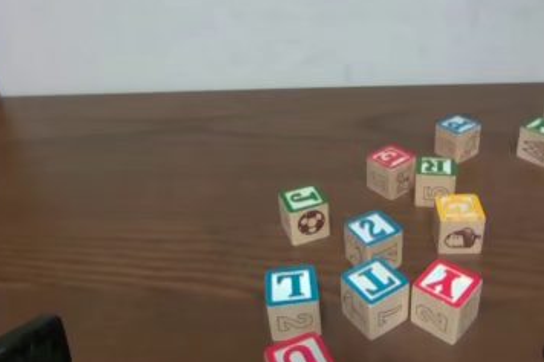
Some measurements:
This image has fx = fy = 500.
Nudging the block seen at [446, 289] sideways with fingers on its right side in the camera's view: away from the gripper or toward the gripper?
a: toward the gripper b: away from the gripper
a
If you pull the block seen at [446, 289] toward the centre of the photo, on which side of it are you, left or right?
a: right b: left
b
